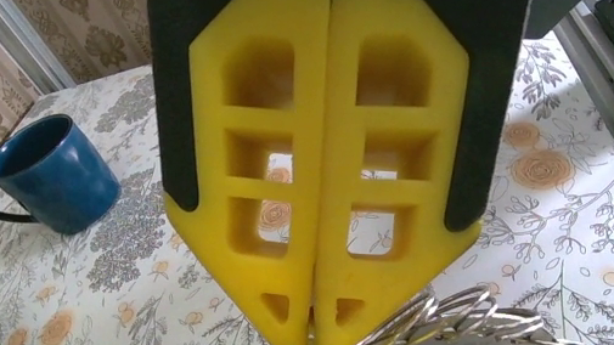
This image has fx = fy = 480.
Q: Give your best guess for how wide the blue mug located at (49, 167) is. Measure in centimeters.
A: Around 11.7 centimeters, I'd say.
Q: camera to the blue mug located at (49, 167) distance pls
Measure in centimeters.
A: 40.9 centimeters or so.
